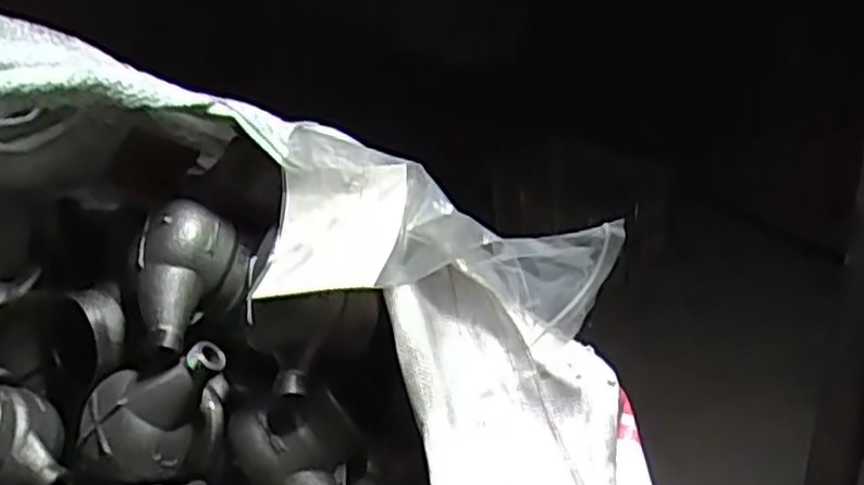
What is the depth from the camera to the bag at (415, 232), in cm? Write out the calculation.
Opposite edges: (284, 196), (611, 270)
Physical span across the line of sight ≈ 22.1 cm
Span in pixels = √((611 − 284)² + (270 − 196)²) = 335 px
Focal length ≈ 810 px
Depth = focal length × physical span ÷ span in pixels = 810 × 22.1 ÷ 335 = 53.4 cm
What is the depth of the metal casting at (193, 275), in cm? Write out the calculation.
Opposite edges: (179, 199), (179, 352)
Physical span across the line of sight ≈ 11.7 cm
Span in pixels = 352 − 199 = 153 px
Depth = focal length × physical span ÷ span in pixels = 810 × 11.7 ÷ 153 = 61.9 cm
